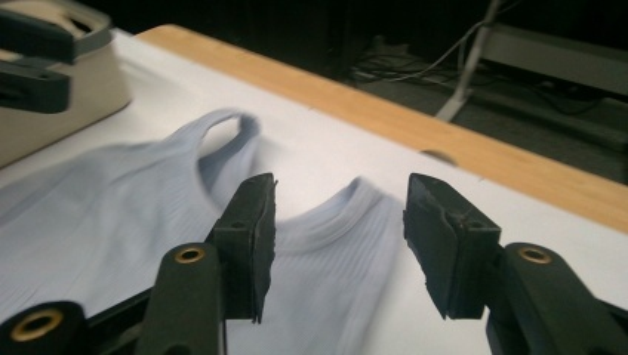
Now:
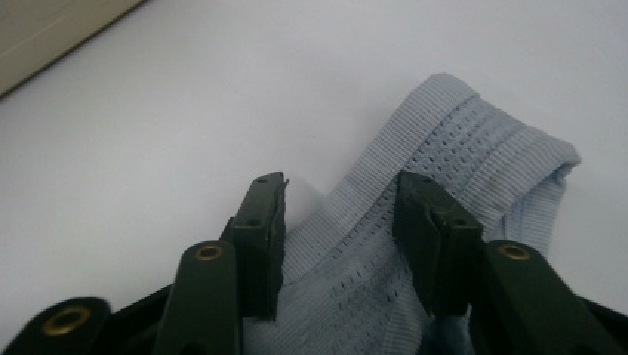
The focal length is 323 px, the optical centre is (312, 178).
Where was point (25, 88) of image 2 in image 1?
[48, 148]
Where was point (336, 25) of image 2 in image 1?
[185, 121]
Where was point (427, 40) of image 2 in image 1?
[220, 124]
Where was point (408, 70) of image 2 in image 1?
[210, 133]
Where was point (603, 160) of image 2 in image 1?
[273, 154]
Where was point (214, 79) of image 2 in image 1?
[131, 140]
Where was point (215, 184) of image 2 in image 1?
[125, 171]
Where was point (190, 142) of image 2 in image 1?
[117, 160]
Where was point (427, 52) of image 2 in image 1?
[219, 127]
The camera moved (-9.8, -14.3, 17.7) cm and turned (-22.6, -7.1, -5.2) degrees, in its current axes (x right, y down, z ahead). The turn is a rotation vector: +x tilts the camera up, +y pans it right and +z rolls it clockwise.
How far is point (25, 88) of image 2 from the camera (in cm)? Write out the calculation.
Match in image 1: (48, 148)
Lens distortion: small
Without the rotation = (48, 148) rotated by (22.6, 7.1, 5.2) degrees = (89, -8)
Disparity in y = -8 - 88 = -96 px
Pixels from centre = -8 - 178 = -186 px
Depth = (focal length * move down - pixels from centre * move ahead) / disparity = (323 * (-14.3) - (-186) * 17.7) / (-96) = (-4618.9 - (-3292.2)) / (-96) = -1326.7 / (-96) = 13.8 cm
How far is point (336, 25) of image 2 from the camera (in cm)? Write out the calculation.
Match in image 1: (185, 121)
Lens distortion: small
Without the rotation = (185, 121) rotated by (22.6, 7.1, 5.2) degrees = (225, -34)
Disparity in x = 225 - 336 = -111 px
Pixels from centre = 225 - 312 = -87 px
Depth = (focal length * move right - pixels from centre * move ahead) / disparity = (323 * (-9.8) - (-87) * 17.7) / (-111) = (-3165.4 - (-1539.9)) / (-111) = -1625.5 / (-111) = 14.6 cm
